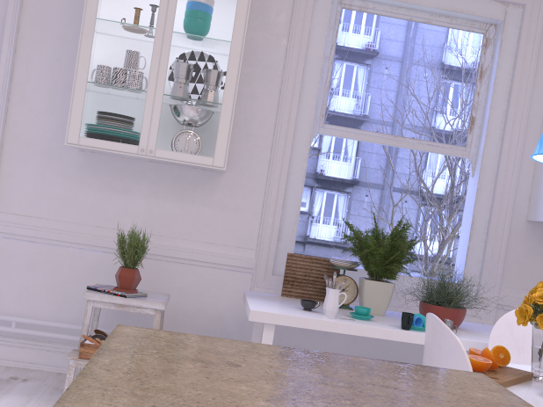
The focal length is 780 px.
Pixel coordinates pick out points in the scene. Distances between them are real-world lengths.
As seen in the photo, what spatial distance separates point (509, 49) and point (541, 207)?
96 centimetres

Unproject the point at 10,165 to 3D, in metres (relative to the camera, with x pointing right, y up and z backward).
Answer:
(-1.44, 0.21, -4.36)

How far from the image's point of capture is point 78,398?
84 cm

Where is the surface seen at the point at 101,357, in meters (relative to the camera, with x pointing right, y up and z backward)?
(-0.23, -0.21, -1.06)

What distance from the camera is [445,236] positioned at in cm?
630

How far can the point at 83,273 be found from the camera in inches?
173

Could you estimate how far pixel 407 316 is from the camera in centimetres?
352

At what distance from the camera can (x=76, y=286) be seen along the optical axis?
4385 mm

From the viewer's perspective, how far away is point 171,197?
4.42 m

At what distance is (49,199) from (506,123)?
2.66 metres

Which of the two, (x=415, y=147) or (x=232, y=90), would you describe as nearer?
(x=232, y=90)

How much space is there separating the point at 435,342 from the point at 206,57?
2295mm

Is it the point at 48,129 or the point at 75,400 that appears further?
the point at 48,129

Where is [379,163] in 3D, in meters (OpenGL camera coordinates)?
(1.09, 0.41, -7.89)

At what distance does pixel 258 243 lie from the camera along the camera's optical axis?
4438mm

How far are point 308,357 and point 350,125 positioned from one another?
11.3ft

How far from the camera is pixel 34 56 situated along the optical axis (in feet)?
14.3

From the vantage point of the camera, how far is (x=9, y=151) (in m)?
4.36

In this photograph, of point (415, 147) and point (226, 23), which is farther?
point (415, 147)

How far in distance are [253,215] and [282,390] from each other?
3443 mm

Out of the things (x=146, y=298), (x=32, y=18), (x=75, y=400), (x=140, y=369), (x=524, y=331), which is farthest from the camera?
(x=32, y=18)

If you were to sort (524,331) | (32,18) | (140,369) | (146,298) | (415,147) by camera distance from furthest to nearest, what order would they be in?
1. (415,147)
2. (32,18)
3. (146,298)
4. (524,331)
5. (140,369)

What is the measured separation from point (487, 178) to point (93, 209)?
229 centimetres
